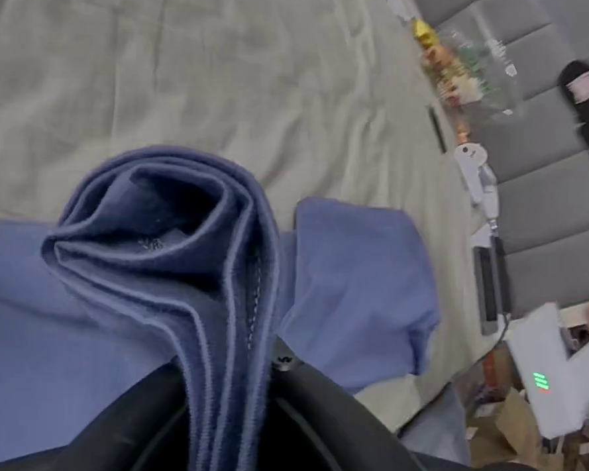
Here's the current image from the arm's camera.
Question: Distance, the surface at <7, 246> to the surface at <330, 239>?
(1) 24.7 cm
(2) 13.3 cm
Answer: (1) 24.7 cm

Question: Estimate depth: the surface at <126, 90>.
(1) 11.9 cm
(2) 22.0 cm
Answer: (2) 22.0 cm

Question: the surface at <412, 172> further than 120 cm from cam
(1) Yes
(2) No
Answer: (2) No

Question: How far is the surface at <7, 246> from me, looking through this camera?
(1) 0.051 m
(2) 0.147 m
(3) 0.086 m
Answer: (2) 0.147 m

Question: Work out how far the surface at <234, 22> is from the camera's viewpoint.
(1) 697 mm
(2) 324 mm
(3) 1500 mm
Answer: (2) 324 mm

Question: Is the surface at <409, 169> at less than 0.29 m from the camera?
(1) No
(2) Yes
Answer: (1) No

